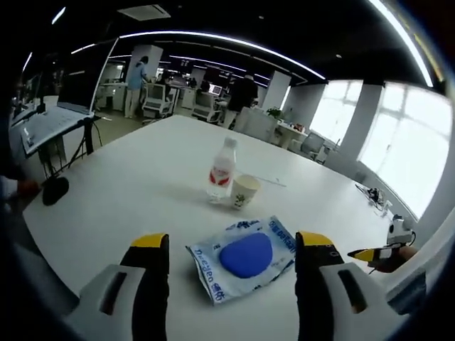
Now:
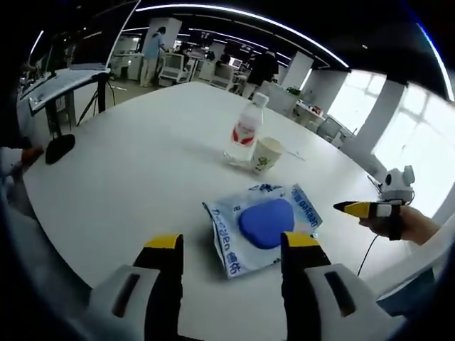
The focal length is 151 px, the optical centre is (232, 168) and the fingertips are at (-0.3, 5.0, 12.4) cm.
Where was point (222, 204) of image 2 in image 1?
[203, 244]
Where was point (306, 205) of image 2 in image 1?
[284, 234]
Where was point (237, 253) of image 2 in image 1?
[221, 284]
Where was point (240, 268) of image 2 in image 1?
[225, 296]
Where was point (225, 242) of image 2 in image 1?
[208, 276]
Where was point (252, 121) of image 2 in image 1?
[226, 163]
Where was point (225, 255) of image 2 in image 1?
[210, 286]
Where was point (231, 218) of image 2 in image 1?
[212, 255]
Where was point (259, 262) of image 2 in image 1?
[241, 289]
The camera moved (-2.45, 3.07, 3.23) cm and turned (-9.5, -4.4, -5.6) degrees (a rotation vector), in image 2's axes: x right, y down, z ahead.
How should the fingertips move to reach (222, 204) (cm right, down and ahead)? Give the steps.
In image 1: (203, 244)
Lens distortion: too large to triangulate
Depth ≈ 19.9 cm
Right of the camera = (x − centre x) × depth / focal length = (222 − 232) × 19.9 / 151 = -1.3 cm
Down from the camera = (y − centre y) × depth / focal length = (204 − 168) × 19.9 / 151 = 4.7 cm
From the fingertips = (right, down, depth) − fingertips = (-1.3, 4.7, 19.9) − (-0.3, 5.0, 12.4) = (-1.0, -0.3, 7.5) cm
Is that point where the fingertips would close? no
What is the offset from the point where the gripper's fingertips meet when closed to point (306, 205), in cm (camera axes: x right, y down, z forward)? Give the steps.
In image 1: (284, 234)
Lens distortion: too large to triangulate
Depth ≈ 26.1 cm
Right of the camera ≈ 14.5 cm
Down from the camera ≈ 7.2 cm
From the fingertips = (right, down, depth) − fingertips = (14.5, 7.2, 26.1) − (-0.3, 5.0, 12.4) = (14.8, 2.2, 13.7) cm
Is that point where the fingertips would close? no
